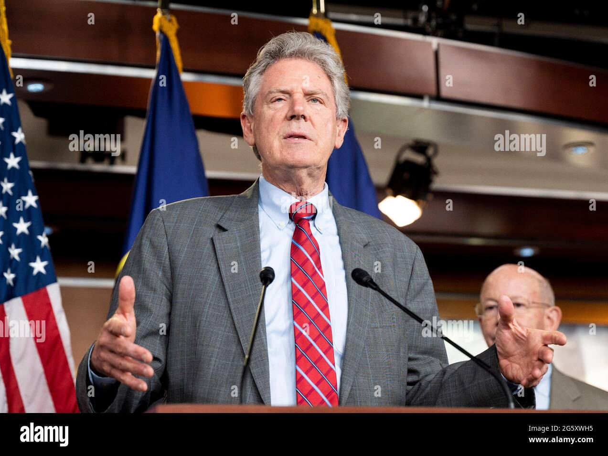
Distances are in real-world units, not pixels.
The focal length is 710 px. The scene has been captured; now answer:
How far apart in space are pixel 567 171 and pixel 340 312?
14.6ft

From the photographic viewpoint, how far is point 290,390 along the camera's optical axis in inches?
66.8

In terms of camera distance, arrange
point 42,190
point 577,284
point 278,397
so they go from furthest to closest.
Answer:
1. point 577,284
2. point 42,190
3. point 278,397

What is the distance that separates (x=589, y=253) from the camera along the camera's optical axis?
6.50 metres

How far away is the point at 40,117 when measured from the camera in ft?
14.0

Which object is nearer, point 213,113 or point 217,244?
point 217,244

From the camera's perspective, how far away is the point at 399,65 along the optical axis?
3.94 metres

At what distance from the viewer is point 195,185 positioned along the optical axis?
3.21 meters

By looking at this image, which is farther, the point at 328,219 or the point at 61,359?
the point at 61,359

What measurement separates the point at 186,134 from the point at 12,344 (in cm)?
116

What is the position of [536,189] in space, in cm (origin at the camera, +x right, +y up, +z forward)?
(198, 33, 609)

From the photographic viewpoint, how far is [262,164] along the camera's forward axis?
210 cm

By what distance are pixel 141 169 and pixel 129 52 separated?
2.37 feet

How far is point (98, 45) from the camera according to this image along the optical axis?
3486 millimetres

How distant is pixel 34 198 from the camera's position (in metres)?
3.07

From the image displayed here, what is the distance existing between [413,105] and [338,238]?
214 centimetres

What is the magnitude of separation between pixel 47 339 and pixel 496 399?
78.7 inches

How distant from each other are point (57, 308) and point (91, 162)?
93.8 inches

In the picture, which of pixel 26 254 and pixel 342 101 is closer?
pixel 342 101

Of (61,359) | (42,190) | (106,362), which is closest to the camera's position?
(106,362)

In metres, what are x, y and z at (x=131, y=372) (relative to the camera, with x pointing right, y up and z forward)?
(-0.34, -0.28, 1.41)

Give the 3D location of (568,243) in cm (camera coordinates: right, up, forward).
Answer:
(234, -14, 632)

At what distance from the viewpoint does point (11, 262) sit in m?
2.92
